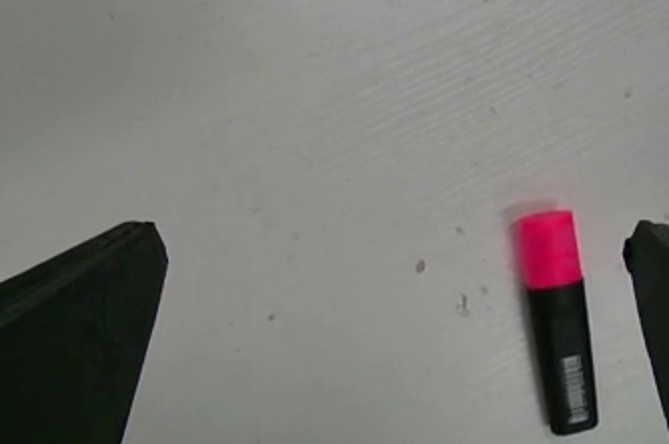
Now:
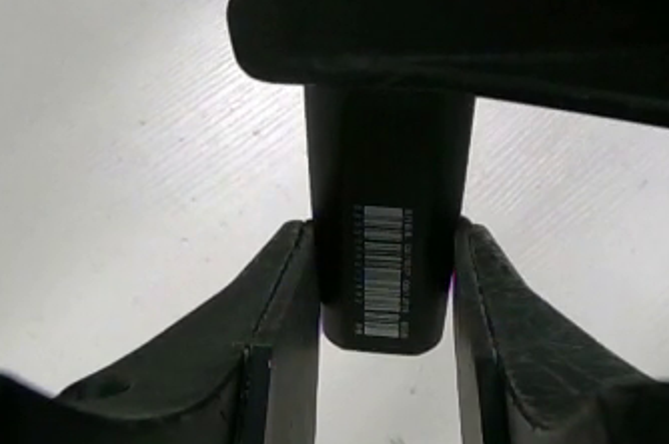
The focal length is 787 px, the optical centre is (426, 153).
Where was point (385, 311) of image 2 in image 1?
moved
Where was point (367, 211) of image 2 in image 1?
moved
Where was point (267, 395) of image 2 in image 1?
on the gripper
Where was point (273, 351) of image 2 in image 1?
on the gripper
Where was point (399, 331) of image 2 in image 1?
moved
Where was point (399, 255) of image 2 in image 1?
moved
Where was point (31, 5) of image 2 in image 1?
out of view
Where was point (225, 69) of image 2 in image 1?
out of view
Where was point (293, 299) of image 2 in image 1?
on the gripper
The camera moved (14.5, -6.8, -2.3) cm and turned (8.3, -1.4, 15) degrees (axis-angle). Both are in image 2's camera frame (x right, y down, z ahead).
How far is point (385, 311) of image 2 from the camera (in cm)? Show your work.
In image 1: it moved, so can't triangulate
Depth ≈ 14.3 cm
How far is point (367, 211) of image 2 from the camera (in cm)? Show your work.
In image 1: it moved, so can't triangulate
Depth ≈ 13.0 cm
